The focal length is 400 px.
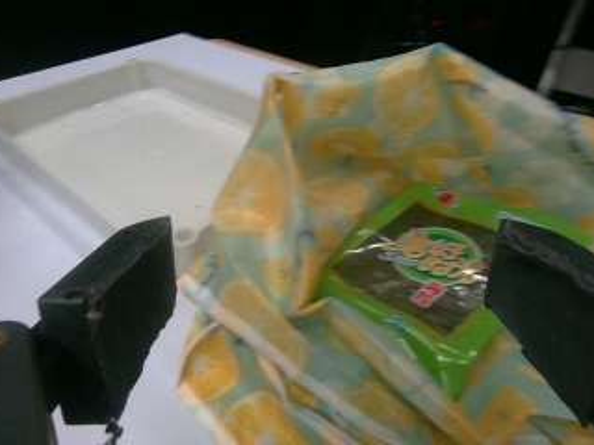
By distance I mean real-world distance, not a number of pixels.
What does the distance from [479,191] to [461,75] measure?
81 millimetres

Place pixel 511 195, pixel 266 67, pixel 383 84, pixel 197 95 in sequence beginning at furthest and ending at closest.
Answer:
1. pixel 266 67
2. pixel 197 95
3. pixel 511 195
4. pixel 383 84

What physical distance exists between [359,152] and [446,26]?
1.860 meters

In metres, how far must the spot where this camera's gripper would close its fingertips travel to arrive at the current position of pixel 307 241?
0.056

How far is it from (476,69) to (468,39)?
1813 millimetres

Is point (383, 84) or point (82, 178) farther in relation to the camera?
point (82, 178)

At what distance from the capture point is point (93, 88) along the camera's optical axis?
1.524 ft

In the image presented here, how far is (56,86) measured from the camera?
1.430 feet

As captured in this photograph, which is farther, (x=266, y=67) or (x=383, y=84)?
(x=266, y=67)

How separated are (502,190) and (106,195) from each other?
312mm

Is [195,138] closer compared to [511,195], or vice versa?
[511,195]

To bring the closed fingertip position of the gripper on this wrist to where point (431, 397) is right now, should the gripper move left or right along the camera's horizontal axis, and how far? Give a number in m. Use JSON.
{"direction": "right", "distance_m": 0.043}

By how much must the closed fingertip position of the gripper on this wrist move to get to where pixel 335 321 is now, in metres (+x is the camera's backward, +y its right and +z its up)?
(-0.041, 0.007, -0.029)

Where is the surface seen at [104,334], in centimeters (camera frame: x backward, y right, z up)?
(-6.5, -3.2, -1.9)

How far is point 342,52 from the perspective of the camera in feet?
5.482

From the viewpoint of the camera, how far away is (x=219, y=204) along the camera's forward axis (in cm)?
20.8

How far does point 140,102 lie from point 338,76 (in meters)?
0.325

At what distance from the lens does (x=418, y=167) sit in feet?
0.953

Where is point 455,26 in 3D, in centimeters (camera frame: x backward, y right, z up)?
(-179.5, 70.5, 87.1)

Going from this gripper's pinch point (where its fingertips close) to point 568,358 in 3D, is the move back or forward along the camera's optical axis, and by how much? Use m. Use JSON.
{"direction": "back", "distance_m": 0.040}

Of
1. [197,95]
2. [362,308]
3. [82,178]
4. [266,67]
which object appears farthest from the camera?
[266,67]

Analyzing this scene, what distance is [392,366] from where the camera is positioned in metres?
0.148

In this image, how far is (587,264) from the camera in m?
0.073

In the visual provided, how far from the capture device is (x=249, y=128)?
1.402 feet

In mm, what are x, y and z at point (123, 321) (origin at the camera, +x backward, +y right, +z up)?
(-71, -31, -18)

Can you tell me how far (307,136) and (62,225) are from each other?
21.1cm

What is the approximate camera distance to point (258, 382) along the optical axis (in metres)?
0.200
